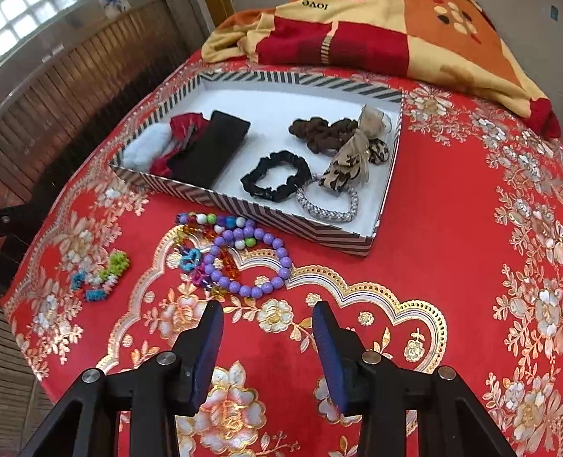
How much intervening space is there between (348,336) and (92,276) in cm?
28.5

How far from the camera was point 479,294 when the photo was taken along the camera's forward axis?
0.578ft

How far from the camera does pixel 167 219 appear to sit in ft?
0.868

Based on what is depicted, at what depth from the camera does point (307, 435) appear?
14.5 centimetres

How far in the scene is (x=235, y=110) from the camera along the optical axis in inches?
13.75

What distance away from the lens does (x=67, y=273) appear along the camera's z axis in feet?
0.827

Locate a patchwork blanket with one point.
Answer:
[388, 20]

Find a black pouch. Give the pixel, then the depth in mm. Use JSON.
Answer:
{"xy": [211, 148], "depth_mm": 259}

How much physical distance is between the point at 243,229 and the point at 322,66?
0.350m

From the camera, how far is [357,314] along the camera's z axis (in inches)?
7.43

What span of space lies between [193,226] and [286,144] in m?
0.141

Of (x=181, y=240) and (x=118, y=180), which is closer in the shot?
(x=181, y=240)

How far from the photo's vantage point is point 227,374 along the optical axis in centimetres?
17.7

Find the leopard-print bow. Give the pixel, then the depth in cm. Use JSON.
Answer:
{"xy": [350, 163], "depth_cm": 22.1}

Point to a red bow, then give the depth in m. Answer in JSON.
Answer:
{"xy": [185, 125], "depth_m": 0.299}

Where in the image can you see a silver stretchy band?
(329,205)

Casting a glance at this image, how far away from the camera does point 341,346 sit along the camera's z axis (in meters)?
0.085

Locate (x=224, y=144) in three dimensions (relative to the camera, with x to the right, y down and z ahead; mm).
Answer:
(-62, -92, 270)

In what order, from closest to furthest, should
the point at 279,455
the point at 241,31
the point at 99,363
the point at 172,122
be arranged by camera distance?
the point at 279,455
the point at 99,363
the point at 172,122
the point at 241,31

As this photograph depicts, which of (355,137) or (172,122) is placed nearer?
(355,137)

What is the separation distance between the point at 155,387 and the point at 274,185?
8.88 inches

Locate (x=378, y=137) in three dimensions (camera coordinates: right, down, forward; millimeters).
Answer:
(105, -98, 256)

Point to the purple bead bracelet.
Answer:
(253, 262)
